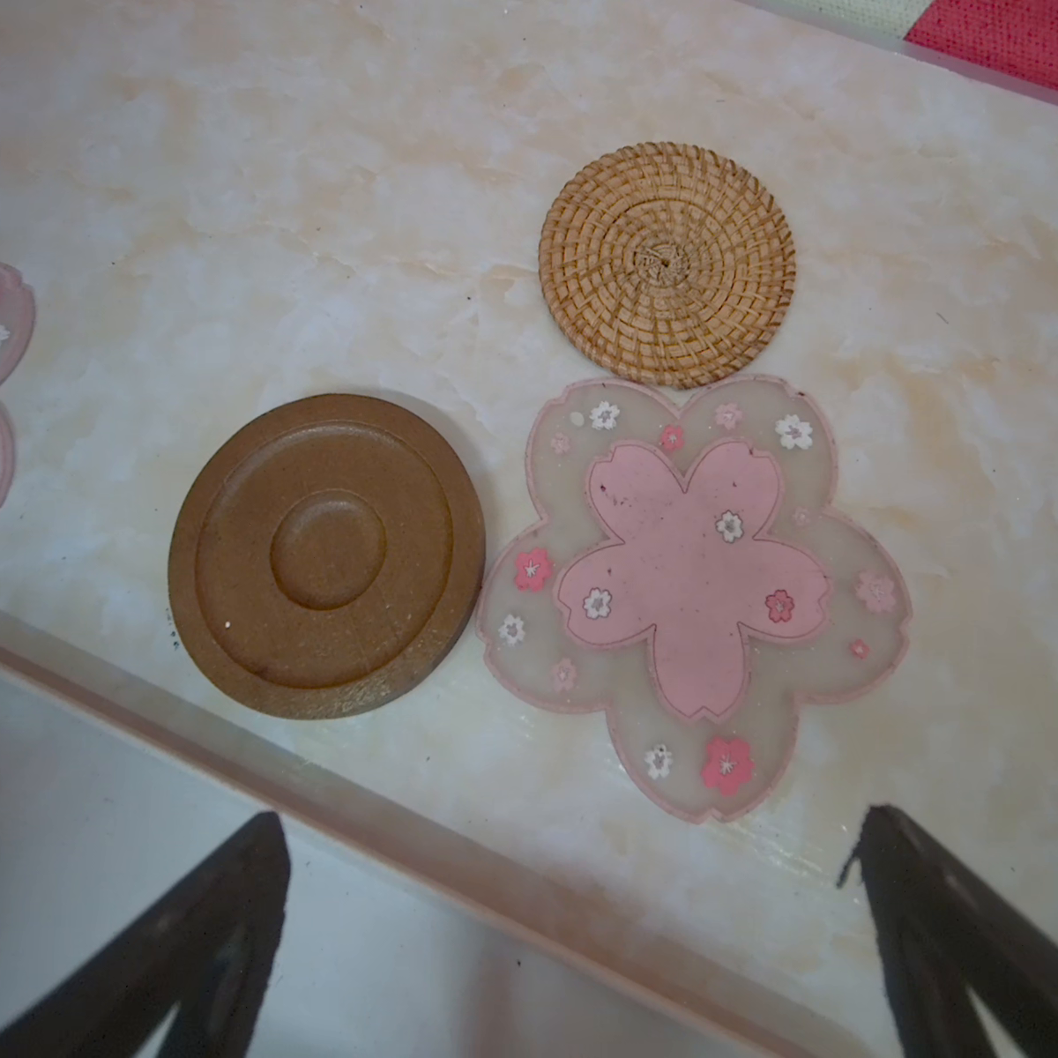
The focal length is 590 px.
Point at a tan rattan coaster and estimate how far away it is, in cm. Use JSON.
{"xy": [667, 248], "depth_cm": 25.4}
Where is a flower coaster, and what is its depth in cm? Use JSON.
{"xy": [697, 604], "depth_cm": 21.6}
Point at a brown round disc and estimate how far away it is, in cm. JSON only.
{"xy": [327, 541], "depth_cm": 21.6}
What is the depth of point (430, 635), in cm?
20.3
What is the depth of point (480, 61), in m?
0.286
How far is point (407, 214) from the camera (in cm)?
26.1
